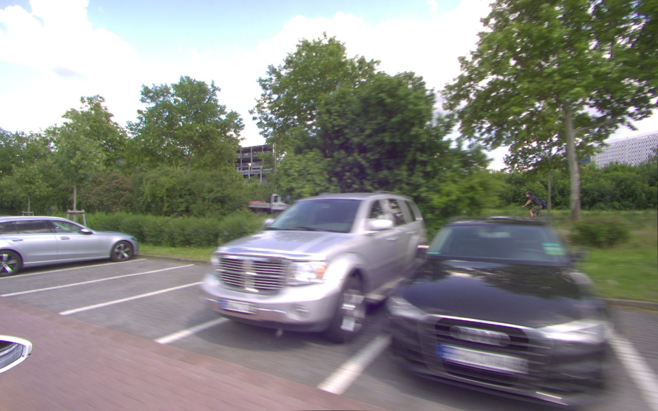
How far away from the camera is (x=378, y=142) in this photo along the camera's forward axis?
12.1 metres

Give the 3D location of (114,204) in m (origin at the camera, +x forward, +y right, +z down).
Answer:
(22.96, -14.64, -0.48)

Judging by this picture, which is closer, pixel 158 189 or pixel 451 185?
pixel 451 185

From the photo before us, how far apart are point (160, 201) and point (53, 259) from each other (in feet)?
30.7

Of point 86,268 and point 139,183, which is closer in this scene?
point 86,268

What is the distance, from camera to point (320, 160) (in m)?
13.2

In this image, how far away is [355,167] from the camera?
12.8 meters

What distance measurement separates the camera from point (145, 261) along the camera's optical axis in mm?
10752

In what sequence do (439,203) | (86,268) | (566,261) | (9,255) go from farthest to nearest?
(439,203) → (86,268) → (9,255) → (566,261)

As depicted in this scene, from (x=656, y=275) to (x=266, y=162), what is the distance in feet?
150

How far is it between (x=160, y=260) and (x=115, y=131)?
106ft

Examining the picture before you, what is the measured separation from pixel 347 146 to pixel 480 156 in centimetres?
488

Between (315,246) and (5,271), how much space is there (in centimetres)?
973

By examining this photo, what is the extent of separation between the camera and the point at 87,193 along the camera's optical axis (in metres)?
22.4

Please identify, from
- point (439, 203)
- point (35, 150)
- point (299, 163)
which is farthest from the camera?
point (35, 150)

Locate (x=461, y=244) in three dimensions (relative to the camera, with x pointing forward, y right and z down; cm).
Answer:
(583, 229, 54)

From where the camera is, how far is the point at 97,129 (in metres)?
35.6

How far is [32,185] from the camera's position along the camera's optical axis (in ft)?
70.2

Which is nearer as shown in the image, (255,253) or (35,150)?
(255,253)

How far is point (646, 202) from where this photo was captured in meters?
37.3

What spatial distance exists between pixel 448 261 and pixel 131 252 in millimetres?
10676

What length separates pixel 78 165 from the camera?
485 inches

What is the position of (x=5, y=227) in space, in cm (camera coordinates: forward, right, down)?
(842, -810, 38)
